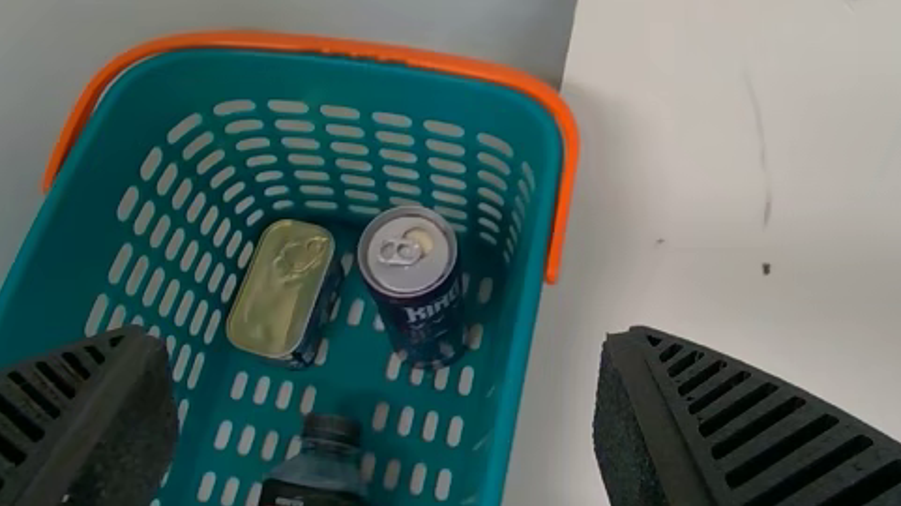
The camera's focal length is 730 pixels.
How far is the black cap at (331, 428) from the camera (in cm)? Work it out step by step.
Physical size ~ 3.5 cm
Endpoints: (305, 423), (358, 433)
Size in the image = sqrt((358 - 305)**2 + (433 - 423)**2) = 54 px
Depth = focal length * physical size / size in the image = 730 * 3.5 / 54 = 47.3 cm
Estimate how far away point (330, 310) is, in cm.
54.5
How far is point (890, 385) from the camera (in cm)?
36.7
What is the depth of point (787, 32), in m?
0.448
